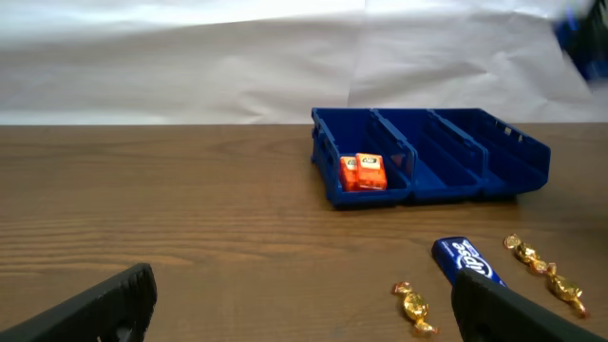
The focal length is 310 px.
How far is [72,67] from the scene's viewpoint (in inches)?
20.33

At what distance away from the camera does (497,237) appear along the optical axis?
369 mm

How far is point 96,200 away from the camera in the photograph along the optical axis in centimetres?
38.4

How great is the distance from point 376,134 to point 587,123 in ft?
2.100

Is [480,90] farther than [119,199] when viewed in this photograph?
Yes

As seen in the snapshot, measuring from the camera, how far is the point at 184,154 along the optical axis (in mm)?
497

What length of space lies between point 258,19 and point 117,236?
1.280 ft

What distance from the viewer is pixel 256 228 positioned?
0.361 m

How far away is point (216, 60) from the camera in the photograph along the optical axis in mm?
536

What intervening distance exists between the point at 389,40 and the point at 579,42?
0.304 metres

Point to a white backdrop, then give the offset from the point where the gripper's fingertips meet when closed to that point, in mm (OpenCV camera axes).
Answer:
(190, 57), offset (-185, -233, 433)

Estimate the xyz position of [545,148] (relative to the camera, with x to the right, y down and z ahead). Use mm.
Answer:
(329, -31, 404)

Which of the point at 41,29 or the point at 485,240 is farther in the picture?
the point at 41,29

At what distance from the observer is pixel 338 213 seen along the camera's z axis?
39.2 cm

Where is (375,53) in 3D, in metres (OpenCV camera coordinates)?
(0.143, -0.216, 0.561)

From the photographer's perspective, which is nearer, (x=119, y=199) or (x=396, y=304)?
(x=396, y=304)

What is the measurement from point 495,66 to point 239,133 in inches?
20.57

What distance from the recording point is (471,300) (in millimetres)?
81
